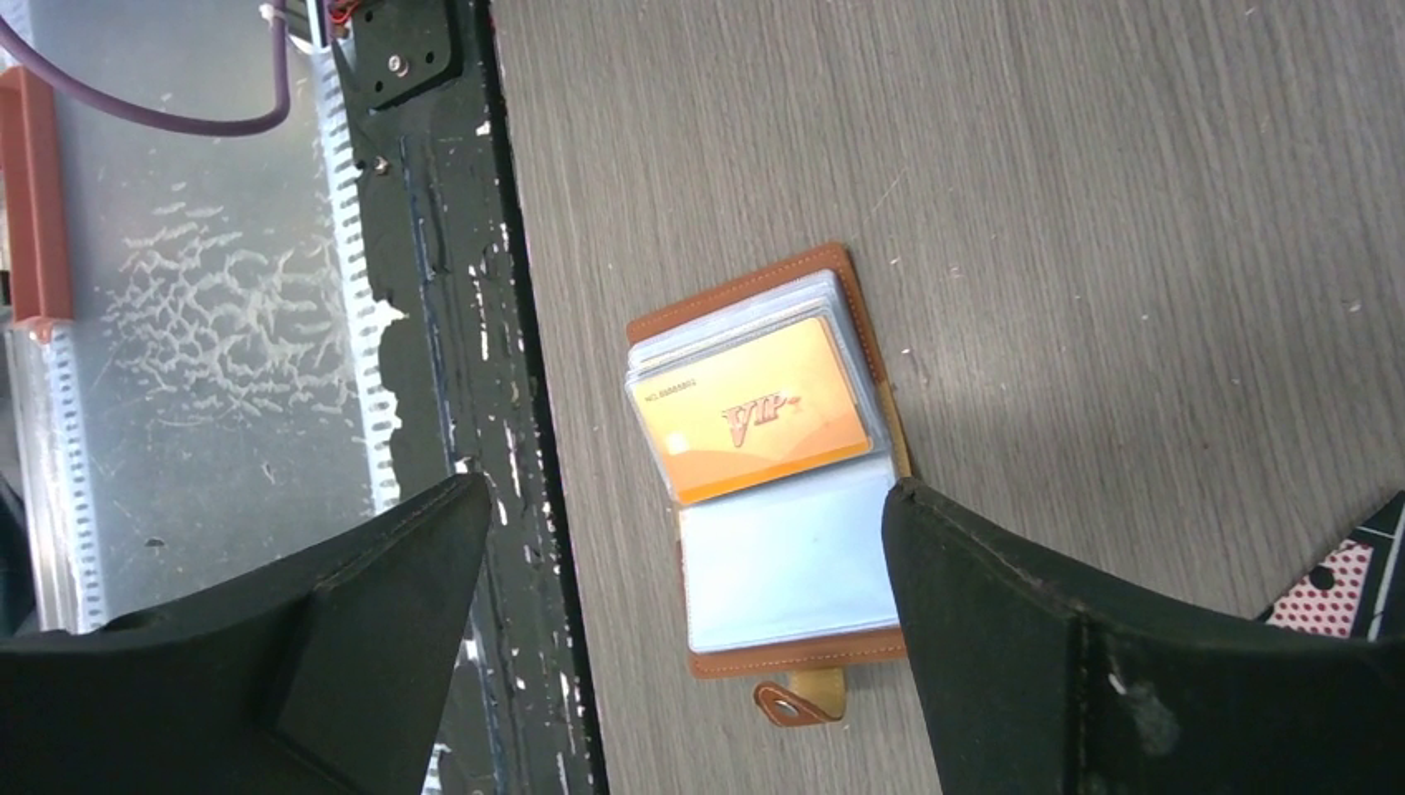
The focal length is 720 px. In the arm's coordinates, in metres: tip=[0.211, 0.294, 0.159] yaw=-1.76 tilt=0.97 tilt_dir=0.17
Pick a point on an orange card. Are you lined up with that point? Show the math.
Orange card: pixel (748, 413)
Spot straight below the gripper: (842, 456)
Gap right in the image ~ -0.036 m
Gap up in the image ~ 0.017 m
Image right, in the arm's axes = (cos(yaw), sin(yaw)) = (cos(-1.76), sin(-1.76)) = (-0.188, -0.982)
Image up, in the arm's axes = (-sin(yaw), cos(yaw)) = (0.982, -0.188)
Move = gap right * image right + gap up * image up = -0.036 * (-0.188, -0.982) + 0.017 * (0.982, -0.188) = (0.023, 0.032) m
New position = tip + move = (0.211, 0.294) + (0.023, 0.032) = (0.234, 0.326) m
Length of the move = sqrt(0.023**2 + 0.032**2) = 0.039 m
Lined up (within 0.02 m)? 0.039 >= 0.02, so no
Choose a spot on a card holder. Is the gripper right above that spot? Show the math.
Card holder: pixel (787, 595)
Spot straight below the gripper: (842, 456)
Gap right in the image ~ -0.018 m
Gap up in the image ~ -0.052 m
Image right, in the arm's axes = (cos(yaw), sin(yaw)) = (cos(-1.76), sin(-1.76)) = (-0.188, -0.982)
Image up, in the arm's axes = (-sin(yaw), cos(yaw)) = (0.982, -0.188)
Move = gap right * image right + gap up * image up = -0.018 * (-0.188, -0.982) + (-0.052) * (0.982, -0.188) = (-0.048, 0.027) m
New position = tip + move = (0.211, 0.294) + (-0.048, 0.027) = (0.163, 0.321) m
Length of the move = sqrt((-0.048)**2 + 0.027**2) = 0.055 m
Lined up (within 0.02 m)? 0.055 >= 0.02, so no
